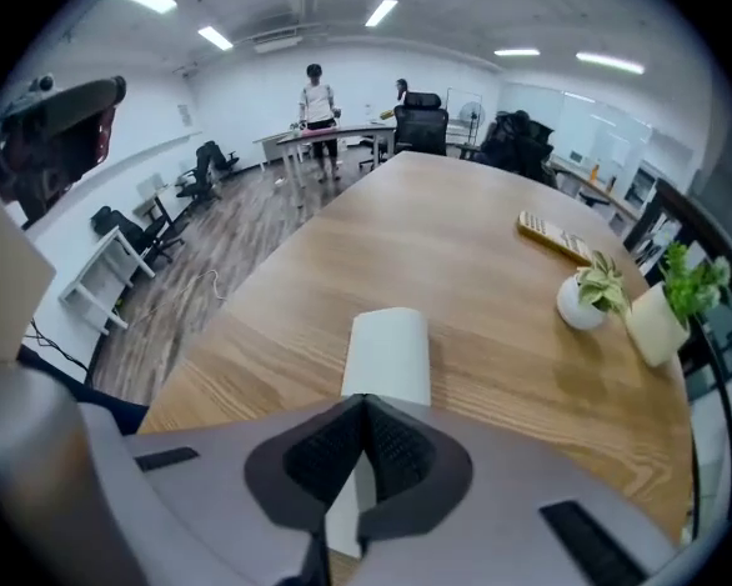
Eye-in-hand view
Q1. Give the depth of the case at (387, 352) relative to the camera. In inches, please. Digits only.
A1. 4.9

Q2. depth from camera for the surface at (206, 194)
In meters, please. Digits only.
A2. 2.811

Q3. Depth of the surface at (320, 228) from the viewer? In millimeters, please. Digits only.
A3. 282

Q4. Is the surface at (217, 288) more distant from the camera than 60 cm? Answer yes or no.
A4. Yes.

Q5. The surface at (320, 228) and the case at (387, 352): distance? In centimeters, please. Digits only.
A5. 23.0

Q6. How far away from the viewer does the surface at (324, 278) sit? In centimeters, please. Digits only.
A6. 21.0

